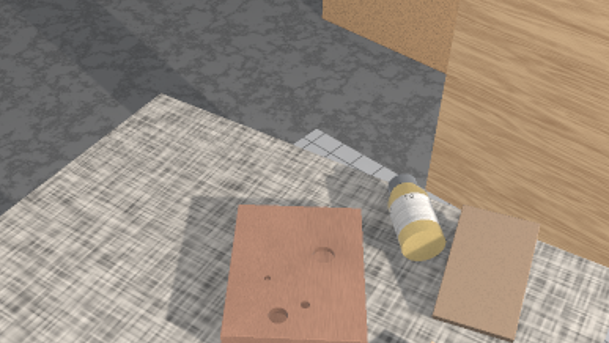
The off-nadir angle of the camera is 49°.
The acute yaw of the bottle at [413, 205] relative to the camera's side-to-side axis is 82°.
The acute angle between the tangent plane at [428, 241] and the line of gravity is 0°.
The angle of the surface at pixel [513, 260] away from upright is 68°.
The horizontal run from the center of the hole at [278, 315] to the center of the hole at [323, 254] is 0.082 m.
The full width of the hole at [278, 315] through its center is 0.017 m.
